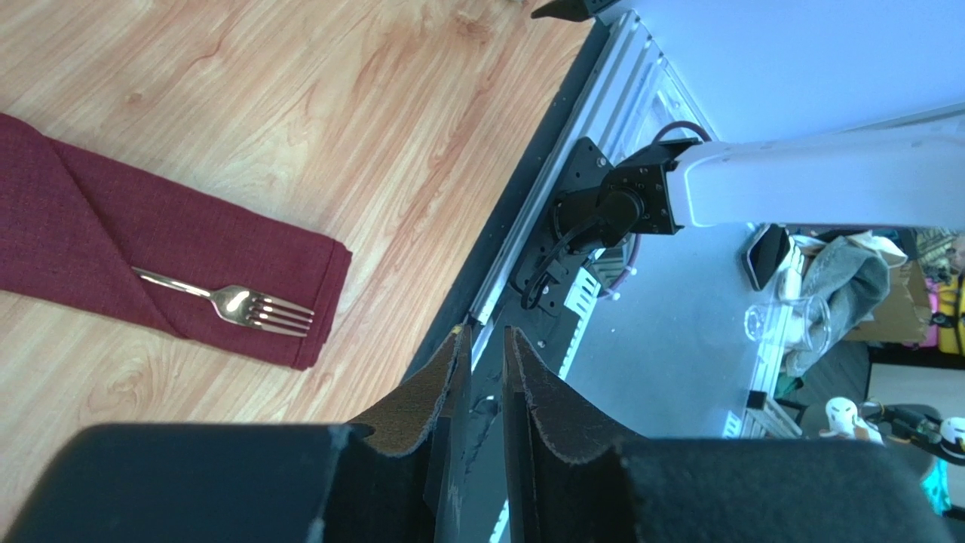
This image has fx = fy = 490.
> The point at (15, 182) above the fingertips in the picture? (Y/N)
Y.
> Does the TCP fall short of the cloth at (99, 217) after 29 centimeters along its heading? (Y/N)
N
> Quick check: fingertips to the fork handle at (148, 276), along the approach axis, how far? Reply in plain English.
The fork handle at (148, 276) is 10.0 centimeters ahead.
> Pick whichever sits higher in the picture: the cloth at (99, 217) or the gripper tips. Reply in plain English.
In the picture, the cloth at (99, 217) appears higher than the gripper tips.
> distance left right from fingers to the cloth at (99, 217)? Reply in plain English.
That's 22.1 centimeters left.
